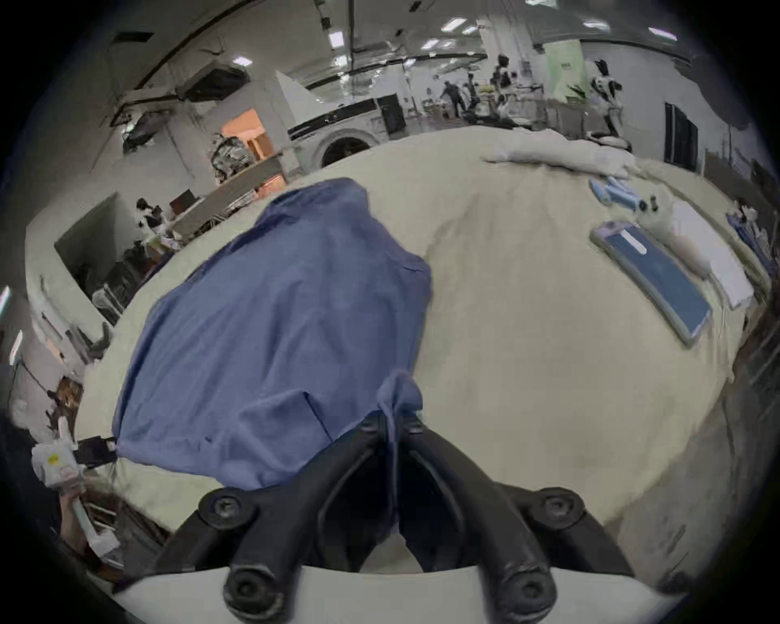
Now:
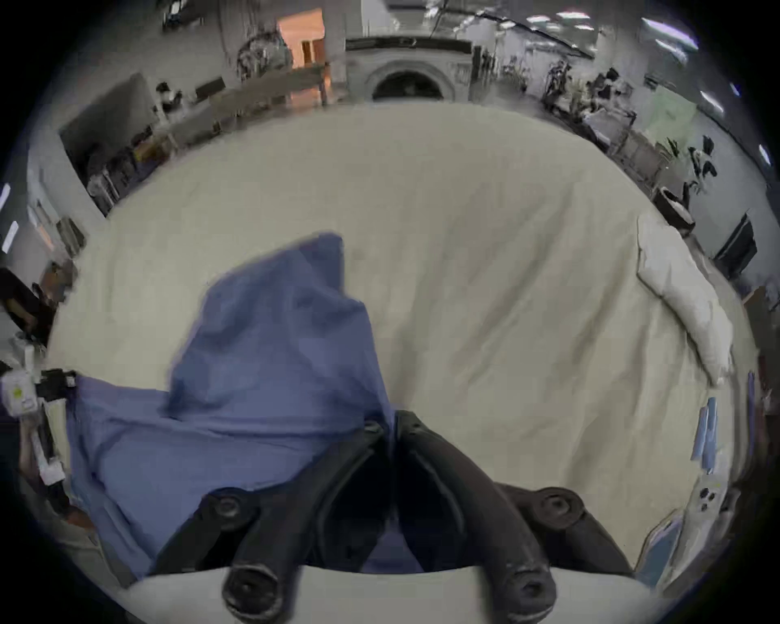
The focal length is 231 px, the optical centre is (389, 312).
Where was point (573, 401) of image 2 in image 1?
[437, 202]
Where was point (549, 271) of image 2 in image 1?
[417, 179]
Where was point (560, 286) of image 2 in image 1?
[424, 181]
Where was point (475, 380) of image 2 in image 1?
[381, 214]
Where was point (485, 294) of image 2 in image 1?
[383, 196]
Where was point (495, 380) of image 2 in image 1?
[391, 210]
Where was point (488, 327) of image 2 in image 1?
[385, 202]
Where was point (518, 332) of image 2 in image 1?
[400, 198]
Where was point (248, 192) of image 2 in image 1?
hidden
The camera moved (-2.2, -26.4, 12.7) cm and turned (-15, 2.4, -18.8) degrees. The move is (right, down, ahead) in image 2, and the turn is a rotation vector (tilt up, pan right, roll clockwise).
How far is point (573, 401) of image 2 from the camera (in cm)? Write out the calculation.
In image 1: (437, 202)
Lens distortion: too large to triangulate
Estimated depth ≈ 12.8 cm
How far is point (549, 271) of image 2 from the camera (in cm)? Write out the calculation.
In image 1: (417, 179)
Lens distortion: too large to triangulate
Estimated depth ≈ 18.0 cm
